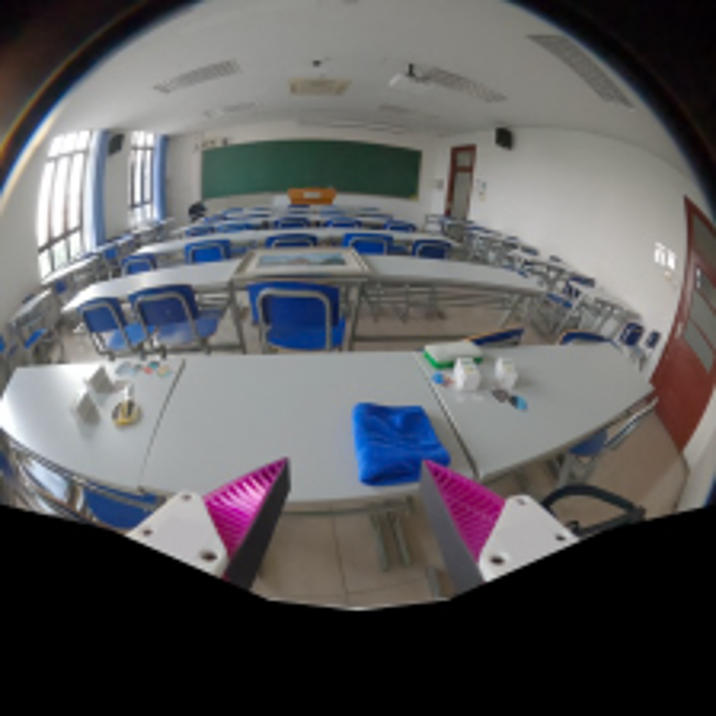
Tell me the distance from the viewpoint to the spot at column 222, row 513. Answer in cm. About 8.7 cm from the camera.
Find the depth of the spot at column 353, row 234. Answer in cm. About 205.9 cm from the camera.
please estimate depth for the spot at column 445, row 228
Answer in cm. The depth is 478.8 cm.
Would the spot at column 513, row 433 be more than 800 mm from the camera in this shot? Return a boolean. false
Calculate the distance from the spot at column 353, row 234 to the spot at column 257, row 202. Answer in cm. My estimate is 526.9 cm.
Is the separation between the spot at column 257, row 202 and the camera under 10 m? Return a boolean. true
